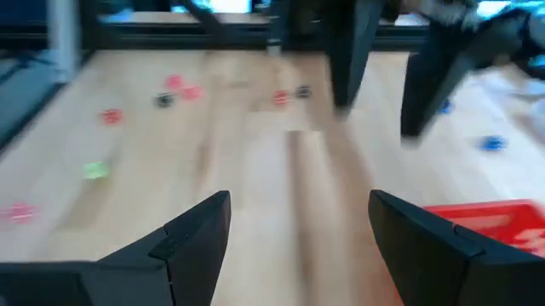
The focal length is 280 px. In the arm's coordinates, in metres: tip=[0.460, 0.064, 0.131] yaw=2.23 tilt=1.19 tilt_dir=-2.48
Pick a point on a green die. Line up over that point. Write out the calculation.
Green die: pixel (95, 169)
Going straight down, the gripper lands: below the picture
Gap right in the picture ≈ -0.201 m
Gap up in the picture ≈ 0.126 m
Picture right, in the arm's axes = (cos(yaw), sin(yaw)) = (cos(2.23), sin(2.23)) = (-0.612, 0.790)
Picture up, in the arm's axes = (-sin(yaw), cos(yaw)) = (-0.790, -0.612)
Move = gap right × picture right + gap up × picture up = -0.201 × (-0.612, 0.790) + 0.126 × (-0.790, -0.612) = (0.023, -0.236) m
Target = tip + move = (0.460, 0.064) + (0.023, -0.236) = (0.483, -0.172) m
Length of the move = √(0.023² + (-0.236)²) = 0.237 m
Already lined up (within 0.02 m)? 0.237 ≥ 0.02, so no
